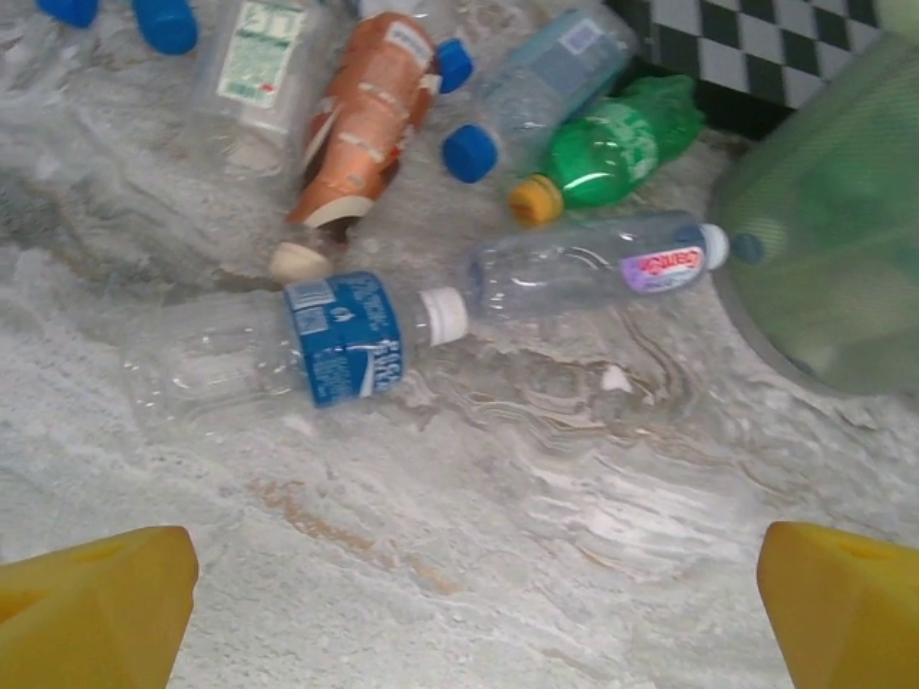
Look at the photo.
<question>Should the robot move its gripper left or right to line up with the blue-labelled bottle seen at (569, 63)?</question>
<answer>right</answer>
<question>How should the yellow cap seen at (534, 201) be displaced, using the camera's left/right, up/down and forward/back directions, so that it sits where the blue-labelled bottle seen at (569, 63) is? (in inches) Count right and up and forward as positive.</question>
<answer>[1.0, 3.7, 0.8]</answer>
